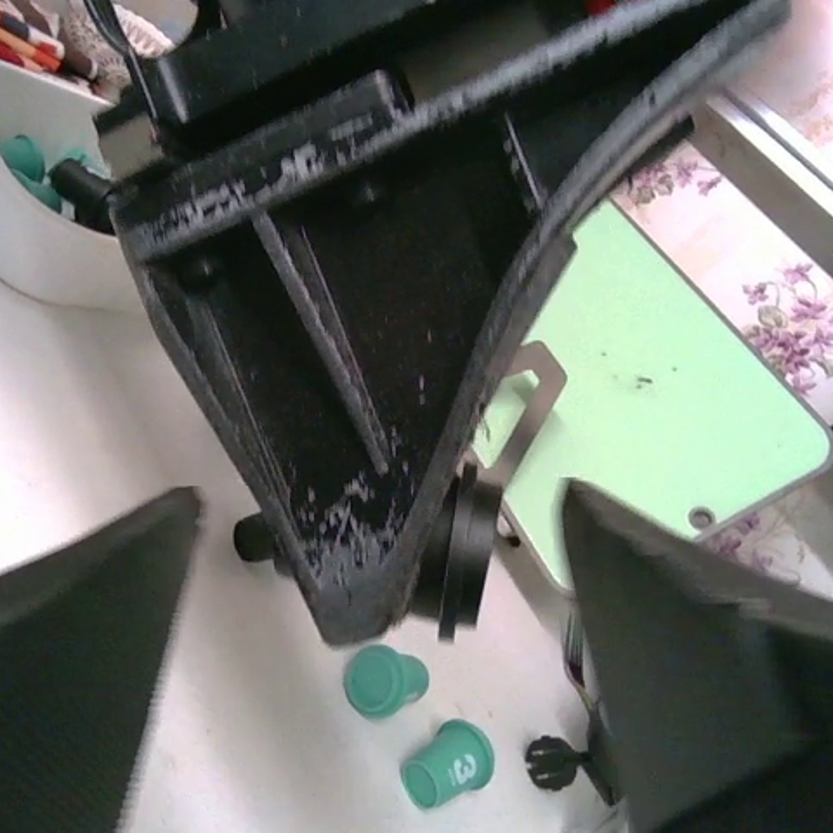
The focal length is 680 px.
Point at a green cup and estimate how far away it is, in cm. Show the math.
Location: (455, 764)
Opposite edges: (427, 748), (471, 790)
Size in pixels = sqrt((471 - 427)^2 + (790 - 748)^2) = 61 px
Actual size ≈ 3.1 cm
Depth = focal length * actual size / size in pixels = 680 * 3.1 / 61 = 34.6 cm
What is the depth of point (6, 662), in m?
0.076
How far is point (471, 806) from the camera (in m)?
0.371
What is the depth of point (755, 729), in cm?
7.1
